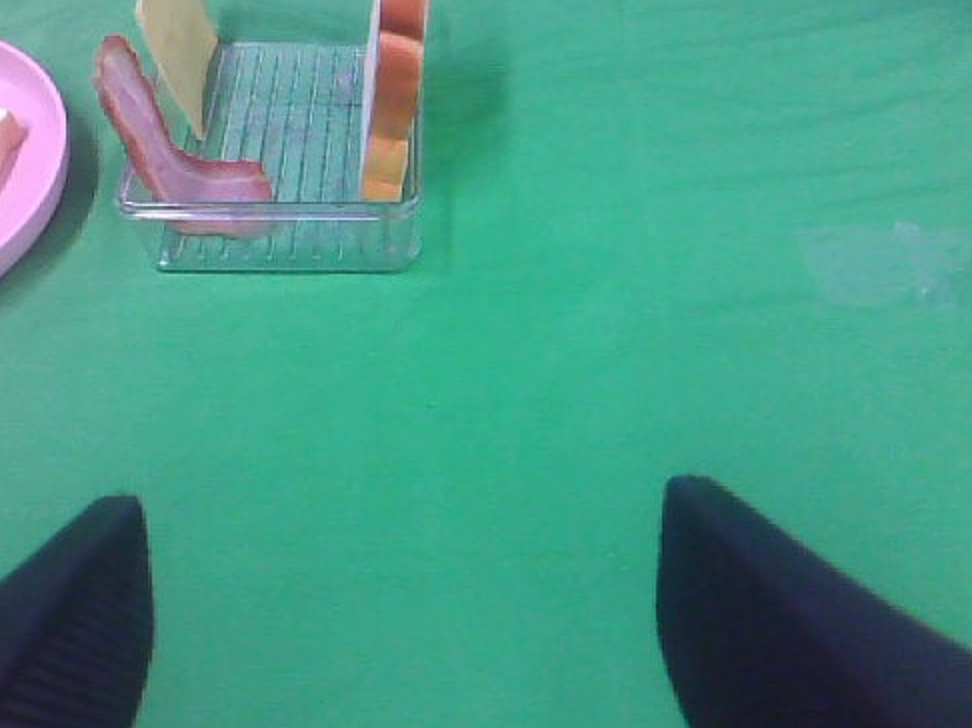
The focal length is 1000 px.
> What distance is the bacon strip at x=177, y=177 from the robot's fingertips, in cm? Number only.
37.4
